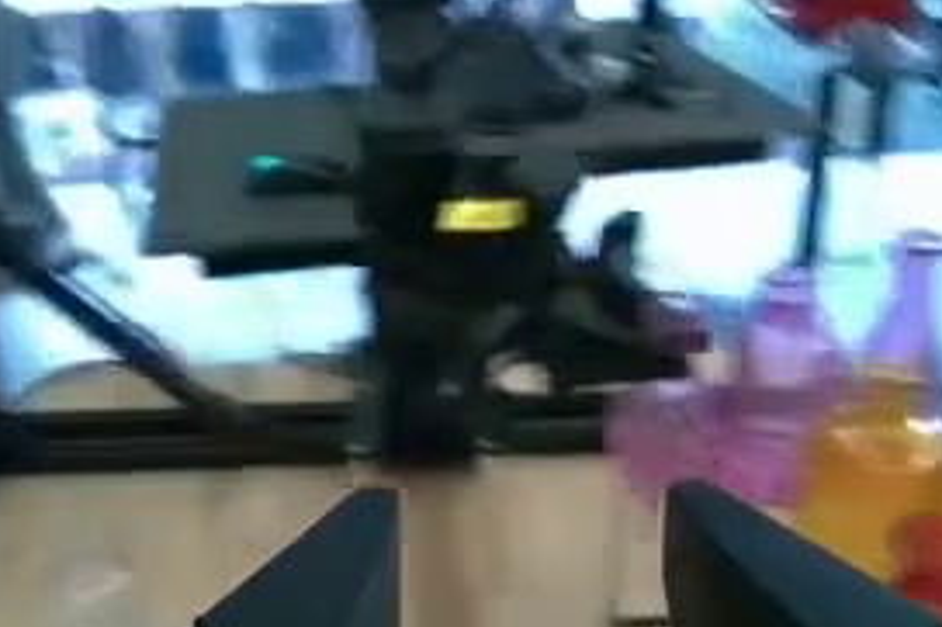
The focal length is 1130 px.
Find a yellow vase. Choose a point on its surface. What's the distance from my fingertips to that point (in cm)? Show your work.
Where the fingertips would meet: pixel (539, 531), depth ≈ 10.9 cm
Yellow vase: pixel (881, 445), depth ≈ 49.6 cm
Forward = object depth - fingertip depth = 49.6 - 10.9 = 38.7 cm
Right of the fingertips ≈ 18.9 cm
Down from the fingertips ≈ 2.8 cm
Total distance = √(forward² + right² + down²) = √(38.7² + 18.9² + 2.8²) = 43.2 cm
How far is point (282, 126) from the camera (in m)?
1.559
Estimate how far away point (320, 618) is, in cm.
7.6
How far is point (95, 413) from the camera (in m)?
0.999
